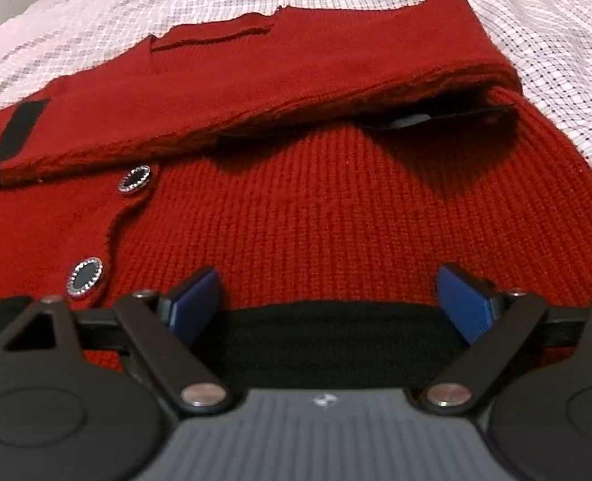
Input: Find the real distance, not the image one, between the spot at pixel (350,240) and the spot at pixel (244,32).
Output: 274 millimeters
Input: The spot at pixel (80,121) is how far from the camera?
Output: 276 millimeters
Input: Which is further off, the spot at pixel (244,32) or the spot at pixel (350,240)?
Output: The spot at pixel (244,32)
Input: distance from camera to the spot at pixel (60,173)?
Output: 240 millimeters
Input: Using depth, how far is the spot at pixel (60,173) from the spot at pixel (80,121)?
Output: 59 millimeters
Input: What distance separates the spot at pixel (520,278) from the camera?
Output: 131 millimeters
